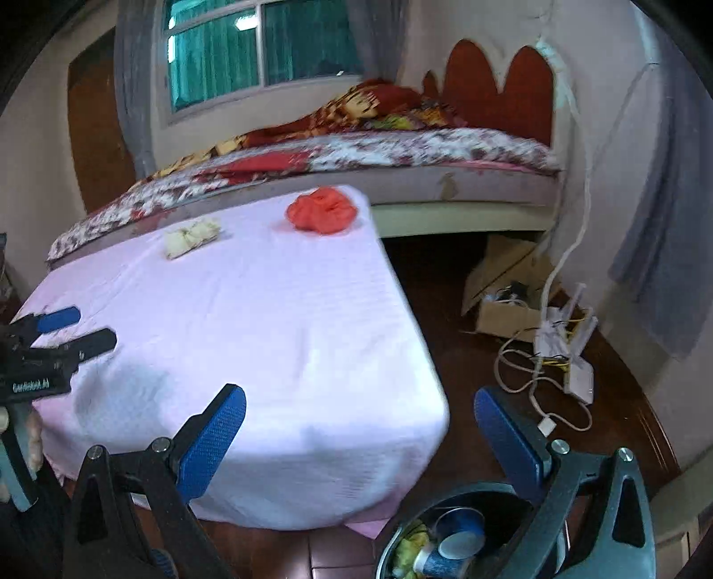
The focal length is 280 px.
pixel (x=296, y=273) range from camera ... 29.1 cm
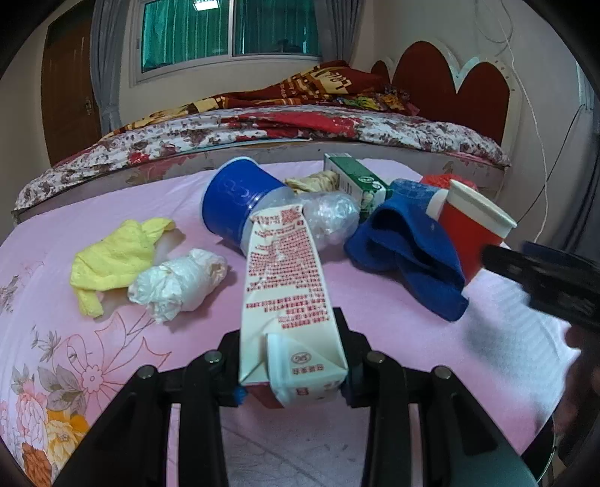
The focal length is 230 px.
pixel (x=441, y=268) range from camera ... 15.0 cm
